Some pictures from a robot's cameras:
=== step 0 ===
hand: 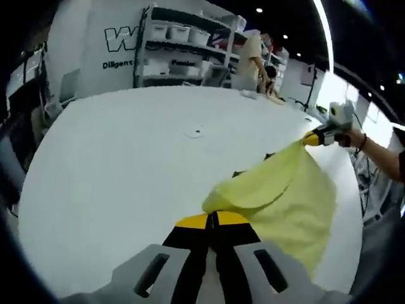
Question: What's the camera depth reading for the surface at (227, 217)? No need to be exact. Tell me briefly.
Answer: 0.1m or so.

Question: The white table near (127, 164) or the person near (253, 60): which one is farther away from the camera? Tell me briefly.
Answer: My answer is the person.

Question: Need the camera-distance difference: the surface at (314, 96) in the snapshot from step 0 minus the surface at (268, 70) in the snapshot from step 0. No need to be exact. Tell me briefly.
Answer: Something like 2.2m.

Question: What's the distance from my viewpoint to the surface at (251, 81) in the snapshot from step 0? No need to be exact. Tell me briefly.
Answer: 1.3m from the camera.

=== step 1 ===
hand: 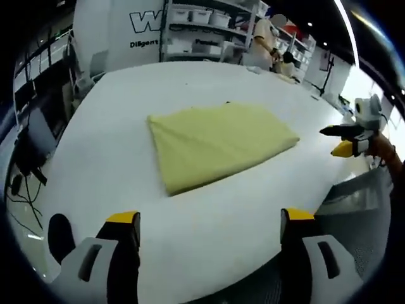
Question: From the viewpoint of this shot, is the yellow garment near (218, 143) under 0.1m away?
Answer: no

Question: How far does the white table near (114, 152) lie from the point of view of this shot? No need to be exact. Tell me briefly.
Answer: Roughly 0.2m.

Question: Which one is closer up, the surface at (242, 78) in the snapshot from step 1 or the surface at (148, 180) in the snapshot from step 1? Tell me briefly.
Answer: I'd say the surface at (148, 180) in the snapshot from step 1.

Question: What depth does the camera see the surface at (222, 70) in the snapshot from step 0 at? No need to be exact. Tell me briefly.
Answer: 1.7m.

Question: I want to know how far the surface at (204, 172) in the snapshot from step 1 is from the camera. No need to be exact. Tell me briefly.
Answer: Somewhere near 0.2m.

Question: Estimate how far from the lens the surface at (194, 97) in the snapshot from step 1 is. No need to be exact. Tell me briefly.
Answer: Approximately 0.4m.

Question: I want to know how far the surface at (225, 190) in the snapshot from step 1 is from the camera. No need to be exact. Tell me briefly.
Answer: The camera is 0.2m from the surface at (225, 190) in the snapshot from step 1.

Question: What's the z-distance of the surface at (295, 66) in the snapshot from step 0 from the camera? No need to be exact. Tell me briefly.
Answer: It's 3.4m away.

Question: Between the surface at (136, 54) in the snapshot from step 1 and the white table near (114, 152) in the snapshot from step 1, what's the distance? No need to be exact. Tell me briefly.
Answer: Estimated: 2.5m.

